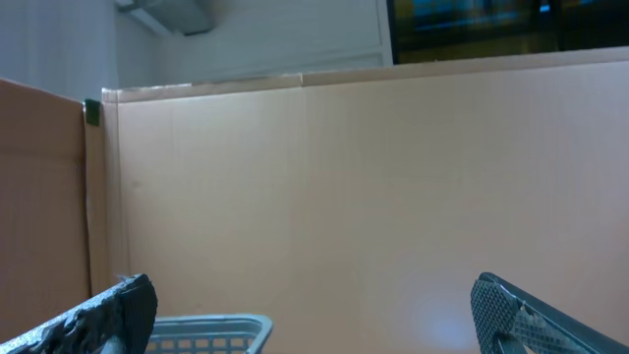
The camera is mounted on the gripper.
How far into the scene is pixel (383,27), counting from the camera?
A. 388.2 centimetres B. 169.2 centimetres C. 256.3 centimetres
C
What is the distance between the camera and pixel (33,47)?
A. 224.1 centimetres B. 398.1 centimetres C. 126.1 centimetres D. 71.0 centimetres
A
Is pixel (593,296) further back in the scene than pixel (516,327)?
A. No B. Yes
B
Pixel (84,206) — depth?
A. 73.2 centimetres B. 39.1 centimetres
A
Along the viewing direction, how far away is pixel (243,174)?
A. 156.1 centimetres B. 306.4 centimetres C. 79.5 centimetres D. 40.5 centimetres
C
